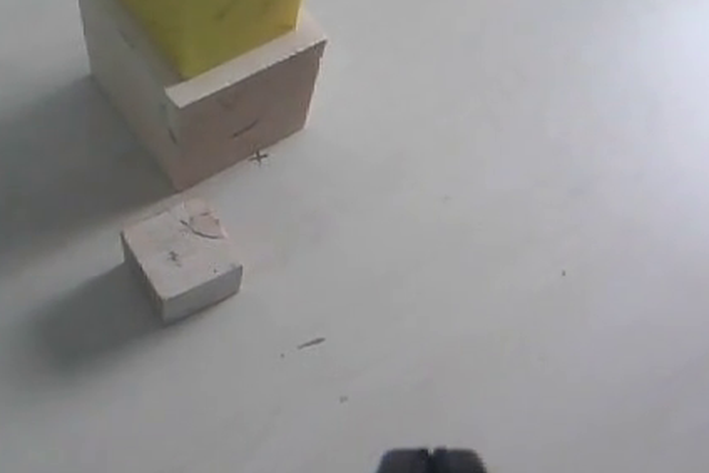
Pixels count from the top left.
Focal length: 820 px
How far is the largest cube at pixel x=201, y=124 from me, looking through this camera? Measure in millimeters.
374 millimeters
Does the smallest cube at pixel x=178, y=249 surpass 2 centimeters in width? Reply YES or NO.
YES
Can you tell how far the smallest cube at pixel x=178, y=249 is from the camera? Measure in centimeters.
37.0 centimeters
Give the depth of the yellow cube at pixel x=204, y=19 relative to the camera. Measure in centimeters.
32.7 centimeters
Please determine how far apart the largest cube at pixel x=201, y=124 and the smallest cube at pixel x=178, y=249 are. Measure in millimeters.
58 millimeters
